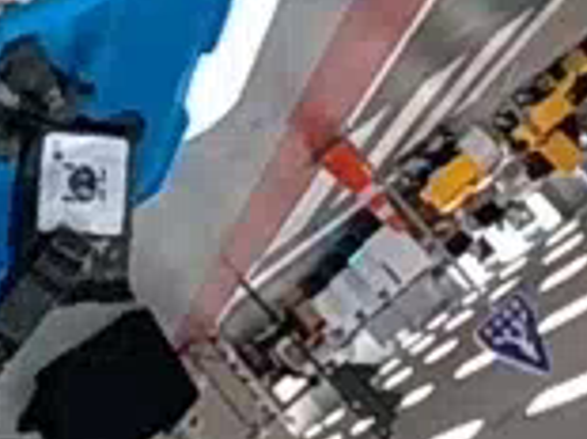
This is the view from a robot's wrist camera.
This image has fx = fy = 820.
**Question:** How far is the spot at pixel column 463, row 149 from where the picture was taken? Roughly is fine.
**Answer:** The depth is 350 in.

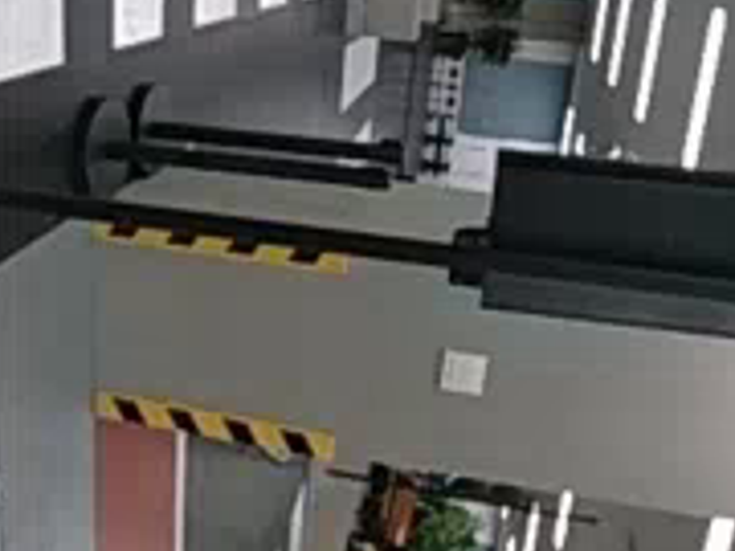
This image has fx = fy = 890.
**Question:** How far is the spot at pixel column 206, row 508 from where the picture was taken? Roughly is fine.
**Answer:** The depth is 176 in.

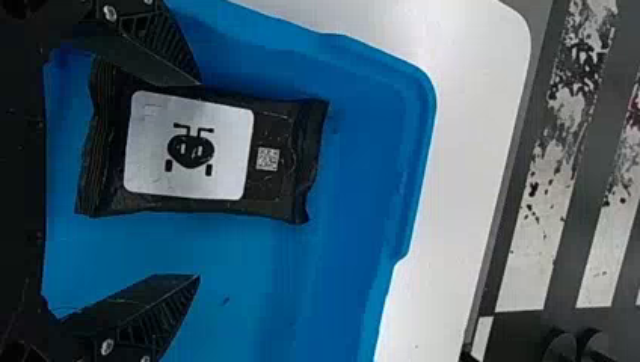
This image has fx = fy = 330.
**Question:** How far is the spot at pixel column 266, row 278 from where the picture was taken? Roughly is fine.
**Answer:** The depth is 10 in.

